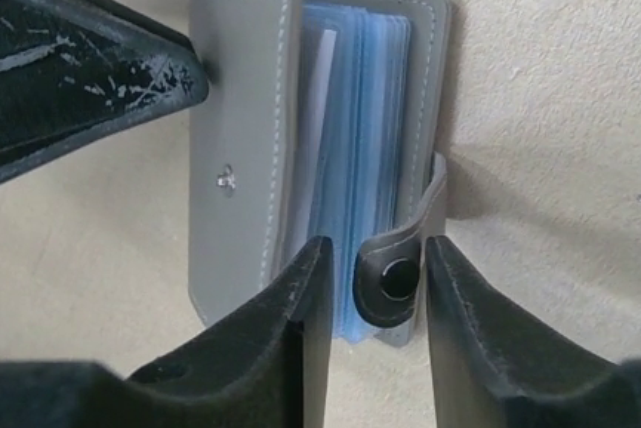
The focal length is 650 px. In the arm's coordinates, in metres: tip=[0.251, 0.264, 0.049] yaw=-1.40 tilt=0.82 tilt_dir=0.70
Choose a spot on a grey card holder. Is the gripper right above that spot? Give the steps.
Grey card holder: pixel (245, 8)
Where the gripper would land: (378, 248)
Error right in the image ~ -0.034 m
Error up in the image ~ 0.055 m
Image right, in the arm's axes = (cos(yaw), sin(yaw)) = (cos(-1.40), sin(-1.40)) = (0.170, -0.985)
Image up, in the arm's axes = (-sin(yaw), cos(yaw)) = (0.985, 0.170)
Move = error right * image right + error up * image up = -0.034 * (0.170, -0.985) + 0.055 * (0.985, 0.170) = (0.048, 0.043) m
Goal = tip + move = (0.251, 0.264) + (0.048, 0.043) = (0.299, 0.307) m
Length of the move = sqrt(0.048**2 + 0.043**2) = 0.064 m
Lined up (within 0.02 m)? 0.064 >= 0.02, so no
